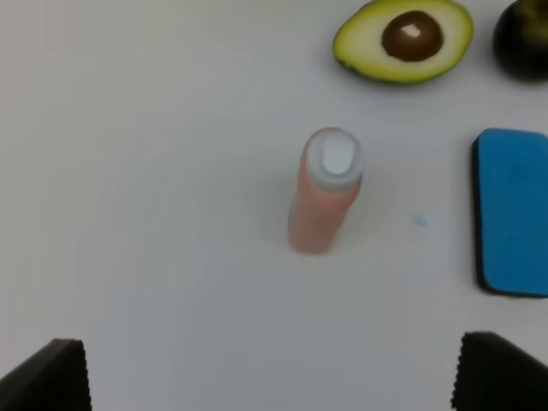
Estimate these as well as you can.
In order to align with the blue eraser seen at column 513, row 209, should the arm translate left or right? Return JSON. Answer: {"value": "right"}
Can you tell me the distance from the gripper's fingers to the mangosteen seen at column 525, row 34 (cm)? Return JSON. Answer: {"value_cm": 35.0}
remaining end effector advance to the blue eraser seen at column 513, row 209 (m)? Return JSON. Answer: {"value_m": 0.242}
